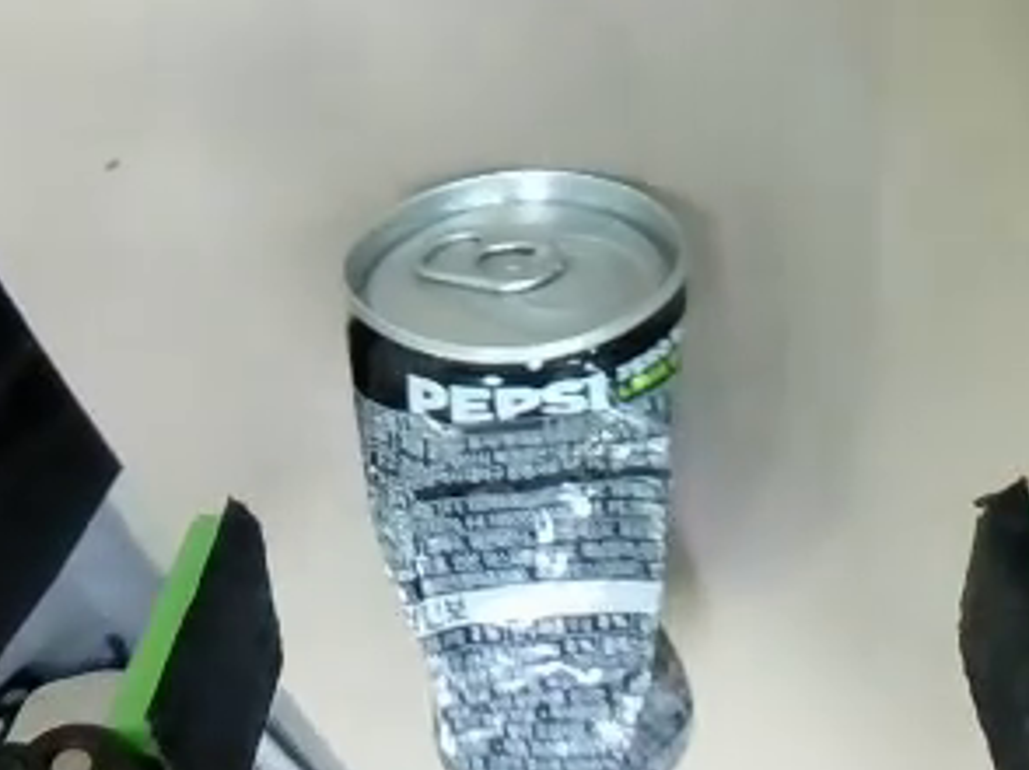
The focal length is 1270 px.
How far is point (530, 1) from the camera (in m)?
0.191
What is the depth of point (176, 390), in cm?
25.1
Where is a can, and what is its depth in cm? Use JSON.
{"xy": [516, 299], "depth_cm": 17.5}
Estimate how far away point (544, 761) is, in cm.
20.1
